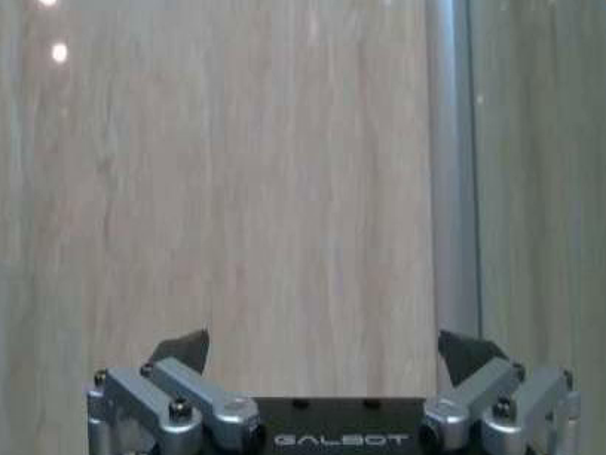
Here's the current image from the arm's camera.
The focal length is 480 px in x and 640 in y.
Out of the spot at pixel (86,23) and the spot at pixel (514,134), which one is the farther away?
the spot at pixel (514,134)
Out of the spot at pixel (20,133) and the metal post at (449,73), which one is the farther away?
the metal post at (449,73)
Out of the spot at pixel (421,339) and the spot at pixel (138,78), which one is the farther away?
the spot at pixel (421,339)
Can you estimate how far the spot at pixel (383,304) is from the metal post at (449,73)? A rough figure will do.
about 211 mm
